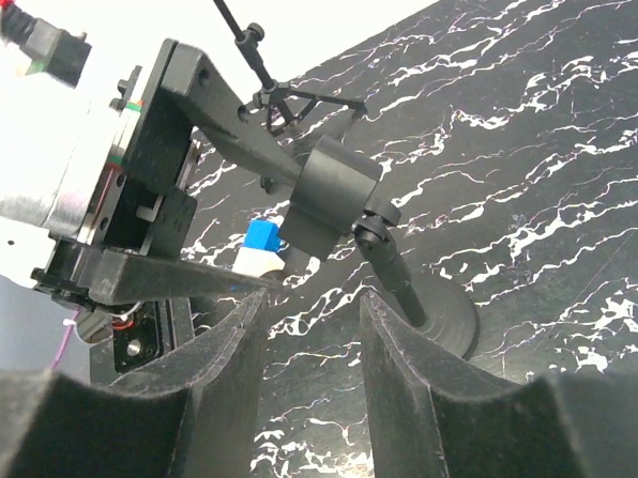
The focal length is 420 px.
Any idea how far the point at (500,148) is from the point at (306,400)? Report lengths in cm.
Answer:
35.9 cm.
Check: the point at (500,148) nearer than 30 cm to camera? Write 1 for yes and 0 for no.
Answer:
0
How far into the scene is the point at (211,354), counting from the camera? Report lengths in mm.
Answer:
89 mm.
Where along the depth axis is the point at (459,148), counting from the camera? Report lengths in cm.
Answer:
50.7 cm.
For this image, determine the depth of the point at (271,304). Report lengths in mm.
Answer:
502 mm.
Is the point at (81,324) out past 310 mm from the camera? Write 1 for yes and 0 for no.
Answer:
1
